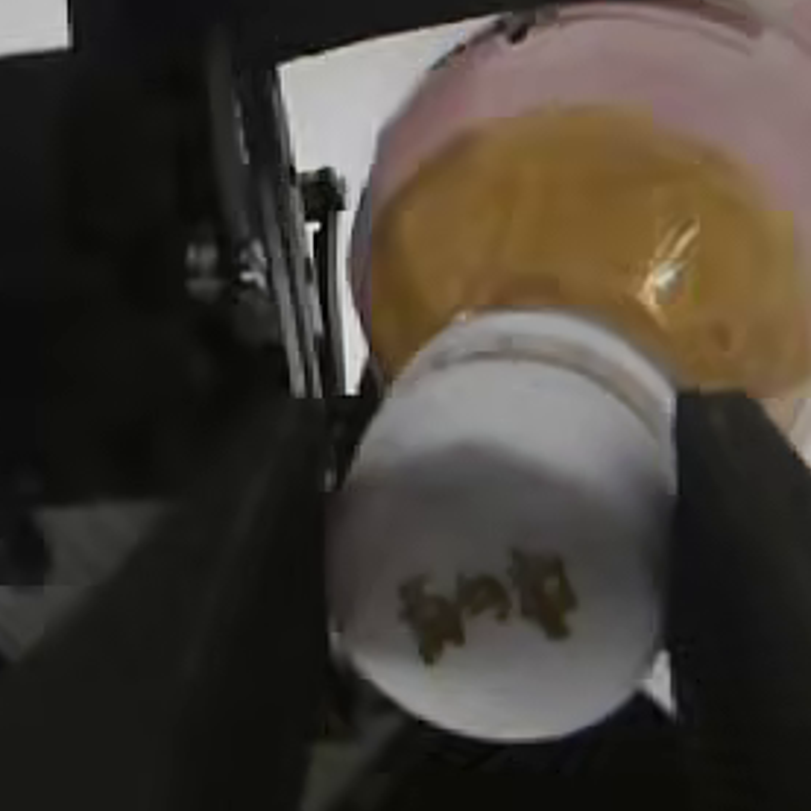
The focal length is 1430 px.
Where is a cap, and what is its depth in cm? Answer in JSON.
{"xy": [502, 507], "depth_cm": 11.3}
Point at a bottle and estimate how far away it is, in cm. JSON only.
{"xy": [625, 197], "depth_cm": 14.6}
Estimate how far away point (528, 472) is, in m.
0.11
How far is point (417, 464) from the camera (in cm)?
11.3
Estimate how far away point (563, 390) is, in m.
0.12
